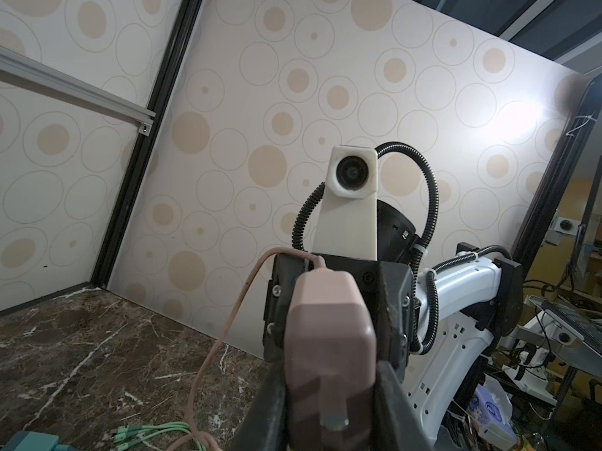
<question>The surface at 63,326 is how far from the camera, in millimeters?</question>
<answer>614 millimeters</answer>
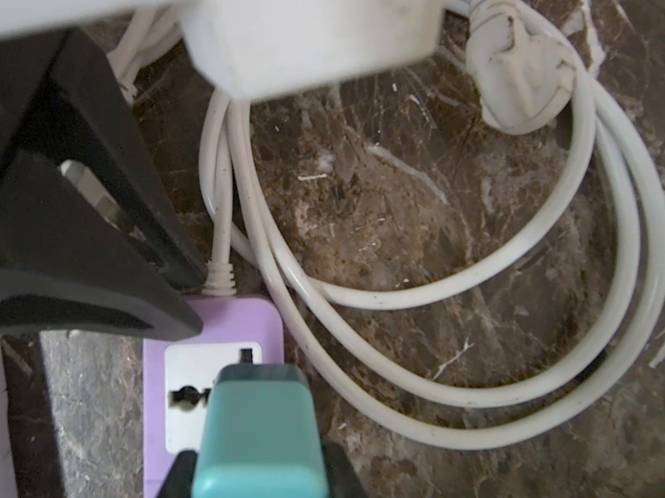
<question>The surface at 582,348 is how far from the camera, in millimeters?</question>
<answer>183 millimeters</answer>
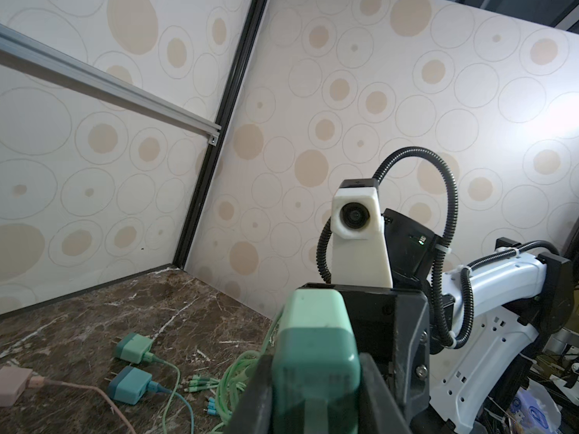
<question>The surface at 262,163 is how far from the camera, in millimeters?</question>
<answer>830 millimeters</answer>
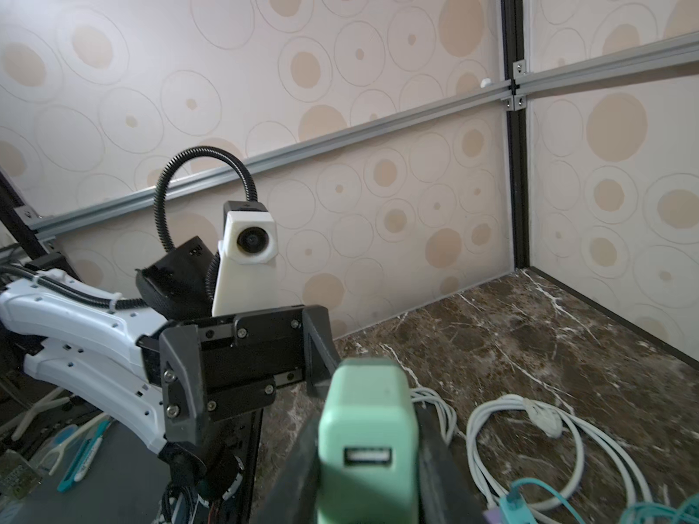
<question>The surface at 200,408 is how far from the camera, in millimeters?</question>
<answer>152 millimeters</answer>
